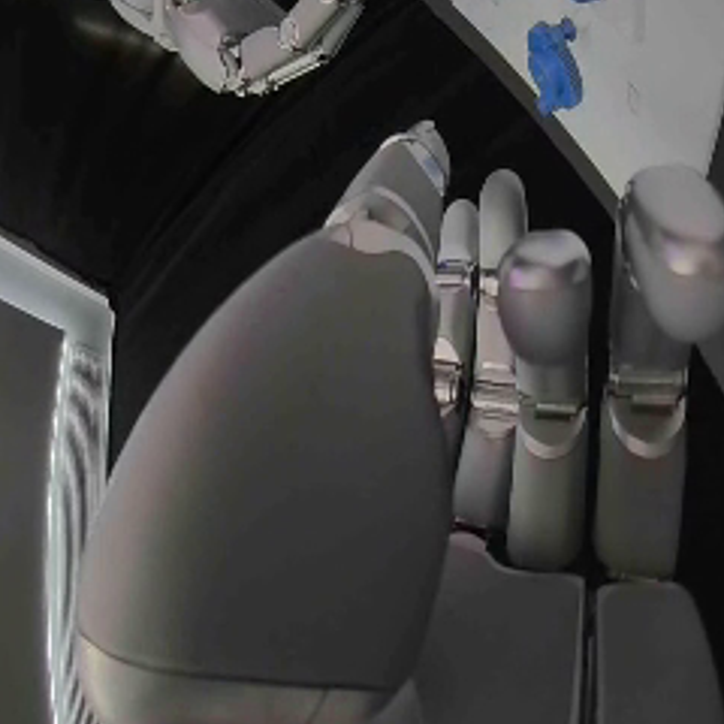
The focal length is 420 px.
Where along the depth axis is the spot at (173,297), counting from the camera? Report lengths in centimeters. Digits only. 99.7
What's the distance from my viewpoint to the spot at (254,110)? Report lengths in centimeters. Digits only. 87.7
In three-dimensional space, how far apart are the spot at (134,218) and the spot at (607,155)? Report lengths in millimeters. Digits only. 1283
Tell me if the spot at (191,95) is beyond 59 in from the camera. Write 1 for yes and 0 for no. 0
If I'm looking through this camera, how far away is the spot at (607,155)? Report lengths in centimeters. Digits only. 25.6
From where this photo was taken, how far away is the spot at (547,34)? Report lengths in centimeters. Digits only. 21.3
